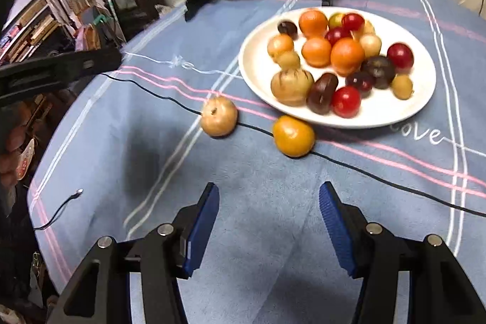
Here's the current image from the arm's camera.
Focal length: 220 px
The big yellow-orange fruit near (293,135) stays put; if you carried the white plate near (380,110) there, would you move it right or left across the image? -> Left
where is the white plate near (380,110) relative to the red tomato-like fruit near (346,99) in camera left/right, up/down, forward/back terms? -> Right: 4.6 cm; down: 0.8 cm; forward: 1.6 cm
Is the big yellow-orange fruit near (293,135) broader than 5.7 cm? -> No
